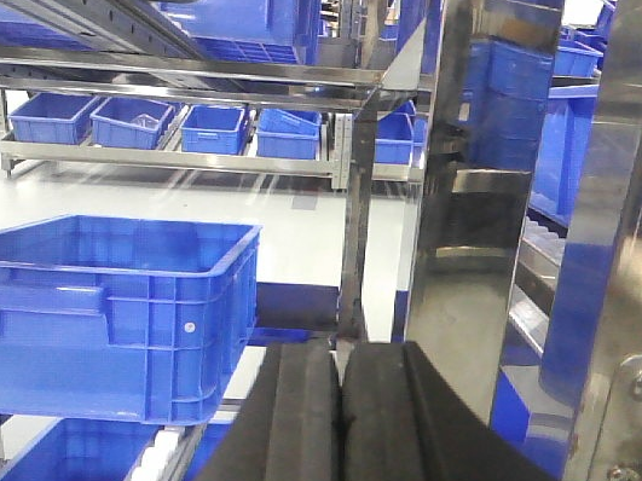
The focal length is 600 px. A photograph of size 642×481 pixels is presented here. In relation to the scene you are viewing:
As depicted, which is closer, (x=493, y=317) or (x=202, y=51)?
(x=493, y=317)

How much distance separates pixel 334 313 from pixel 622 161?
0.800 meters

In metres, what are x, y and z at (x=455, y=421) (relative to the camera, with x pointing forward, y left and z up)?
(0.087, -0.019, -0.026)

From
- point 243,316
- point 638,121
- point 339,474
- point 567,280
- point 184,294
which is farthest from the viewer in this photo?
point 243,316

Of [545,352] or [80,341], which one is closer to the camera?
[545,352]

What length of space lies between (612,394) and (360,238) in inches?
27.77

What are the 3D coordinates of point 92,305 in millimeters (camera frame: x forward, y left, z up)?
(608, 227, -64)

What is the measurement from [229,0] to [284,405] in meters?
0.606

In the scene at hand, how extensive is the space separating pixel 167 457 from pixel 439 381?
600 mm

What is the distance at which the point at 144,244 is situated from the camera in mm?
1058

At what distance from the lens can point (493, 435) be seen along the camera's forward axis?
0.085 m

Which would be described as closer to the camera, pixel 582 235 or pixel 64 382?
pixel 582 235

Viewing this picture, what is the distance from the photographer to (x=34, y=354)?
60.3 cm

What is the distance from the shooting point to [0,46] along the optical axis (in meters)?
0.652

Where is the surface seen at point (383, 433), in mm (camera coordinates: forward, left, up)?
(88, -9, -28)

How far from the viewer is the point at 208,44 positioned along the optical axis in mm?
646

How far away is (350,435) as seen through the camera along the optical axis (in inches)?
3.54

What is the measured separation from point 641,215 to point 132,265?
94.1 cm

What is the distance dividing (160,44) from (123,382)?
35.3 centimetres

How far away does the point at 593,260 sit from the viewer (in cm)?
26.0

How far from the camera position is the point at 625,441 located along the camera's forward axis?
28.0 cm

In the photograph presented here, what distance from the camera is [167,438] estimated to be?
0.656 m

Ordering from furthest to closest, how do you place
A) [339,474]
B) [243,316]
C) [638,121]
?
[243,316] > [638,121] > [339,474]
